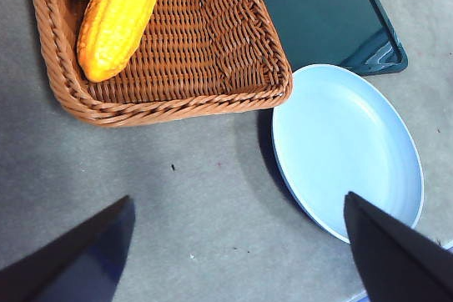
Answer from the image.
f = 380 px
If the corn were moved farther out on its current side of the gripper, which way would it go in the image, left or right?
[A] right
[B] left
B
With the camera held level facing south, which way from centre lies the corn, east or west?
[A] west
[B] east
B
